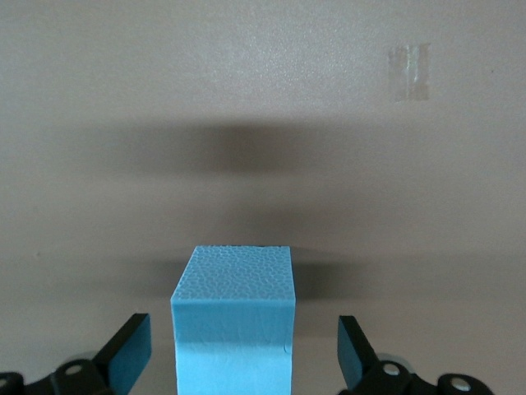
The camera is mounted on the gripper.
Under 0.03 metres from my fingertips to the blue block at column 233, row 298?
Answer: Yes.
